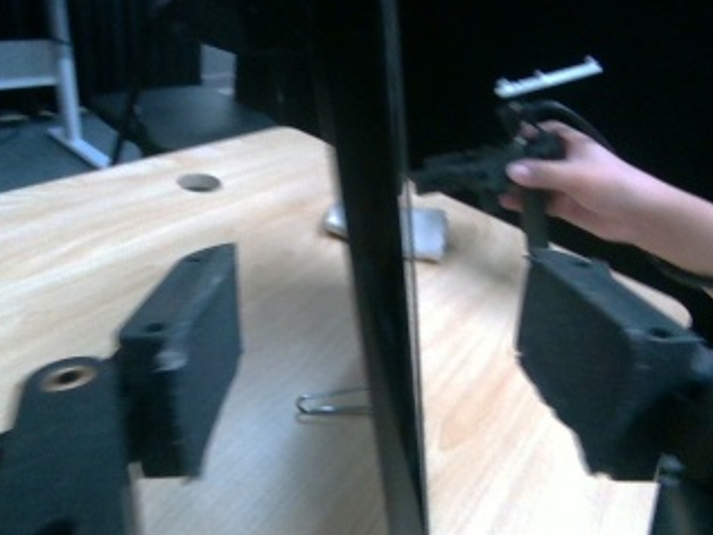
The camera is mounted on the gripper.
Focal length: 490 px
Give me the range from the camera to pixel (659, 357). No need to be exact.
Pixel (659, 357) sits about 3 in away.
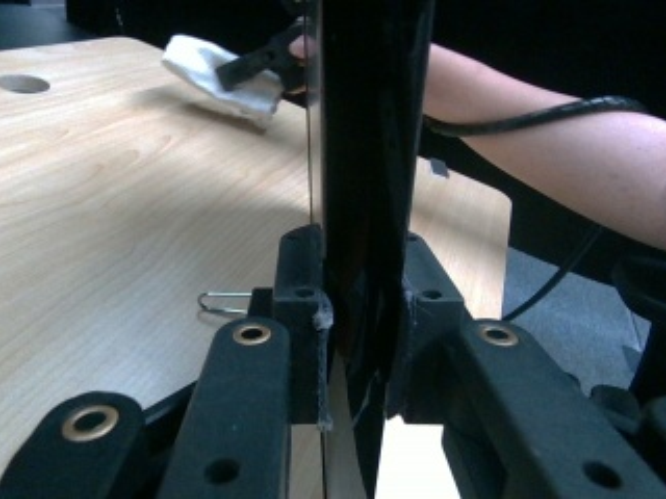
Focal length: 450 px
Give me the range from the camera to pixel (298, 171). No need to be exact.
Pixel (298, 171) sits about 18 in away.
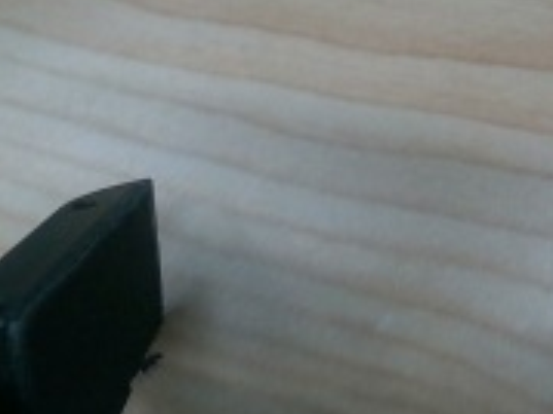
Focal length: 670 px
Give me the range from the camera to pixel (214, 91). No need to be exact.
Pixel (214, 91) sits about 5 in away.
